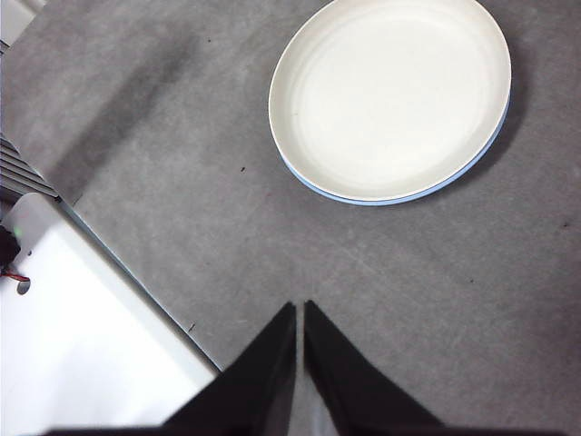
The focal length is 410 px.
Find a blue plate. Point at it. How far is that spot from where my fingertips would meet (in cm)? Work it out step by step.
Where the fingertips would meet: pixel (300, 315), depth: about 12.3 cm
Blue plate: pixel (398, 196), depth: about 32.2 cm
Ahead = object depth - fingertip depth = 32.2 - 12.3 = 19.9 cm
Right of the fingertips: about 7.9 cm
Down from the fingertips: about -4.5 cm
Straight-line distance = sqrt(ahead^2 + right^2 + down^2) = sqrt(19.9^2 + 7.9^2 + (-4.5)^2) = 21.9 cm
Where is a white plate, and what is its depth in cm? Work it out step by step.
Pixel: (391, 95)
Edges: (268, 103), (508, 103)
Size in the image = 508 - 268 = 240 px
True size: about 20.3 cm
Depth = focal length * true size / size in the image = 410 * 20.3 / 240 = 34.7 cm
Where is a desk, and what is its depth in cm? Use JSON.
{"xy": [182, 164], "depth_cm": 43.8}
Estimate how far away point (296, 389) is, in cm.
32.5
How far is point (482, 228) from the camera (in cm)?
31.4
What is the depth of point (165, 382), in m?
0.361
